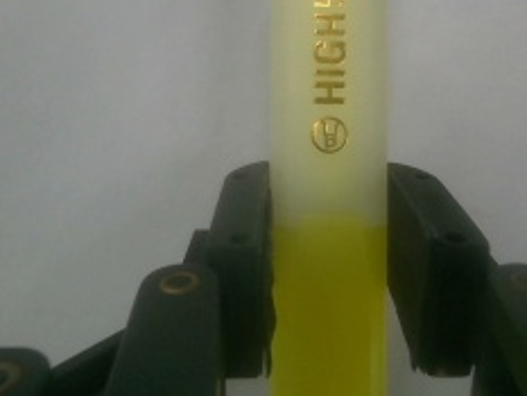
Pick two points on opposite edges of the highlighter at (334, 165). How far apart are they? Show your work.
True size ≈ 2.1 cm
Endpoints: (270, 165), (385, 165)
Size in pixels = 385 - 270 = 115 px
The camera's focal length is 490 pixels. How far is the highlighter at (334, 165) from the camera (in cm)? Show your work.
Distance = focal length × true size / size in pixels = 490 × 2.1 / 115 = 8.9 cm
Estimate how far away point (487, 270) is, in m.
0.074
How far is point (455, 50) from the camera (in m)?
0.142
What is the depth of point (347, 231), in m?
0.089
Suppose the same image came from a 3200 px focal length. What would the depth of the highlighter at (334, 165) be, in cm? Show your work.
Distance = focal length × true size / size in pixels = 3200 × 2.1 / 115 = 58.4 cm
